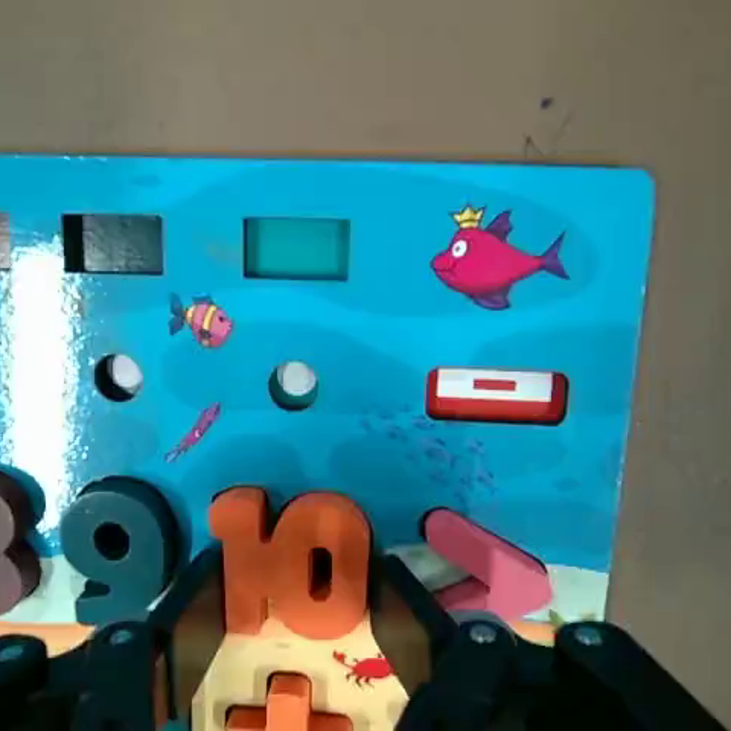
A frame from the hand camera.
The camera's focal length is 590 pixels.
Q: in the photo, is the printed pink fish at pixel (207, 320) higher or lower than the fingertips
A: higher
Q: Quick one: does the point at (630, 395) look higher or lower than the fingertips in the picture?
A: higher
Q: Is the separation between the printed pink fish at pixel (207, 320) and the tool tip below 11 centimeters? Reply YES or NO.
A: YES
